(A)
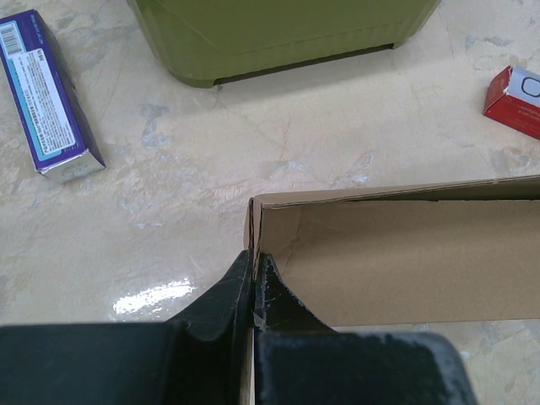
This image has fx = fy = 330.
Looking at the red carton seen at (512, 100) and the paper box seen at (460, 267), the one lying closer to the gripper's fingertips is the paper box.
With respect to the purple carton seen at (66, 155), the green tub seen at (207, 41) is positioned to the right in the frame.
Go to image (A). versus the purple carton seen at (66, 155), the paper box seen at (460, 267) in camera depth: closer
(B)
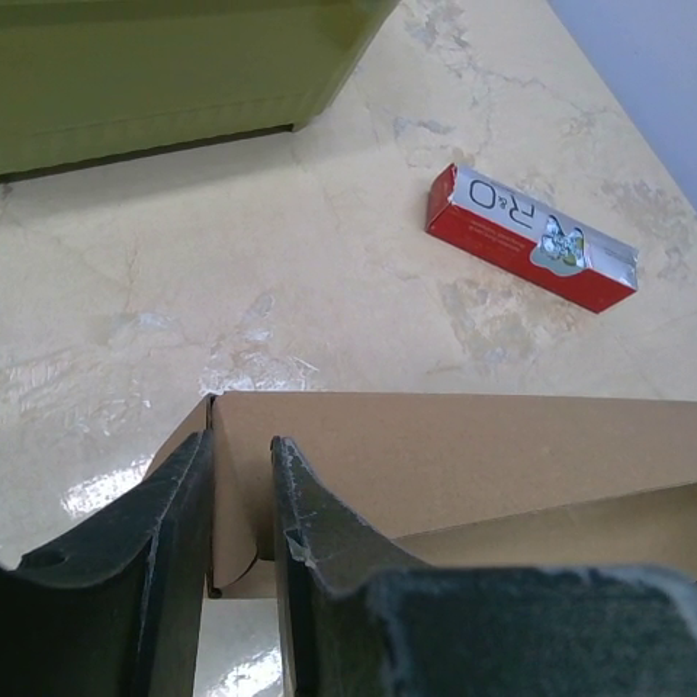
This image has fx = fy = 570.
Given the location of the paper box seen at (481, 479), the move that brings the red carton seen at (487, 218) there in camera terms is 11cm to the left, 15cm down and 28cm back.
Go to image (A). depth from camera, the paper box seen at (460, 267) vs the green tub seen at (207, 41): closer
